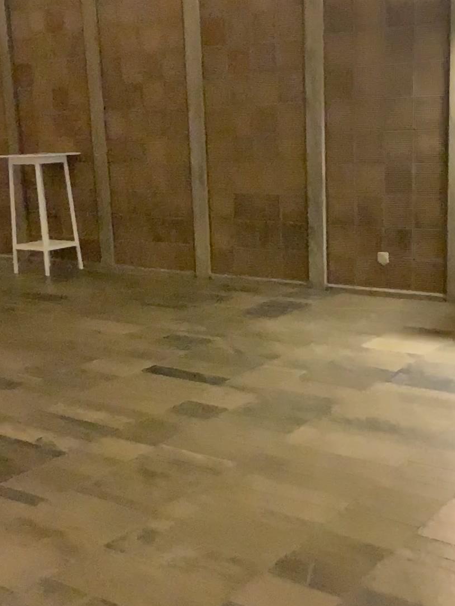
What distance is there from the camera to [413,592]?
284 centimetres

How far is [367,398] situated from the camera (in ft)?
15.4

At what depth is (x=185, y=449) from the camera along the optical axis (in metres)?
4.11

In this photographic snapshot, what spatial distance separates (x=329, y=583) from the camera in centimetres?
290

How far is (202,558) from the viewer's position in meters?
3.09

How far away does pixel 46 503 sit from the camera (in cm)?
358

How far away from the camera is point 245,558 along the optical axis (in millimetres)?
3081

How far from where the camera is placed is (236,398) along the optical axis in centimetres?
478
